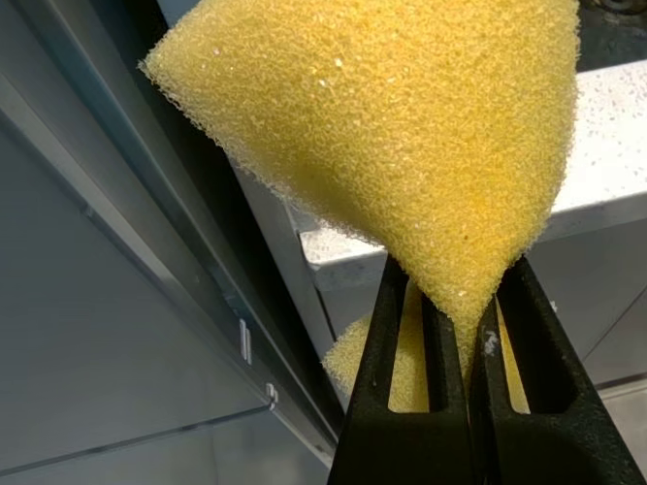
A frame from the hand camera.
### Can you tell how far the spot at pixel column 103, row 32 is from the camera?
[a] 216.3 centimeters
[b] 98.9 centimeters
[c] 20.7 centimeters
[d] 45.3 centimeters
[c]

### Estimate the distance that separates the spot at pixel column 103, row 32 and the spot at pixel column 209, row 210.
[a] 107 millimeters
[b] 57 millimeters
[a]

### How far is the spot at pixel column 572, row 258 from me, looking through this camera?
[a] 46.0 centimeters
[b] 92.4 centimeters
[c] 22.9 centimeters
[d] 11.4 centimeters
[a]

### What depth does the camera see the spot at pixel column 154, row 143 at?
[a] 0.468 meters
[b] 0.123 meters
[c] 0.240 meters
[c]

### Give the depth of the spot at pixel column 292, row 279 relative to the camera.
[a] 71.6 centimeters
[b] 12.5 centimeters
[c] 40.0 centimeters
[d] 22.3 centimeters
[c]

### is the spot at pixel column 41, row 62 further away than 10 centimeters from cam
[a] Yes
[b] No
[a]

